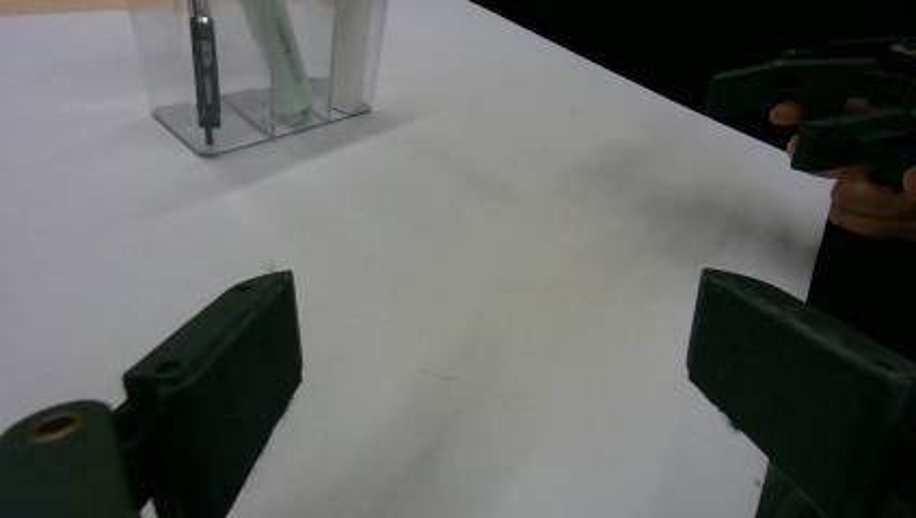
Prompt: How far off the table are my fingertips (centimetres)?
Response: about 8.3 cm

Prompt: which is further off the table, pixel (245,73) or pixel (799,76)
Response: pixel (799,76)

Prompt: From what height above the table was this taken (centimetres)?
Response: about 16.1 cm

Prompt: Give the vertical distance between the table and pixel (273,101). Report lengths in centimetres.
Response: about 2.6 cm

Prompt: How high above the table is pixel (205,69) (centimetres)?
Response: about 5.0 cm

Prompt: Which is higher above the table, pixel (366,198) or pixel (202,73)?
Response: pixel (202,73)

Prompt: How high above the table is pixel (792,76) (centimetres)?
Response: about 10.6 cm

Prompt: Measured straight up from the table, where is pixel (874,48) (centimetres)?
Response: about 12.9 cm

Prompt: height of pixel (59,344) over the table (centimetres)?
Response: about 0.0 cm

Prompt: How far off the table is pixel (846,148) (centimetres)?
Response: about 10.0 cm

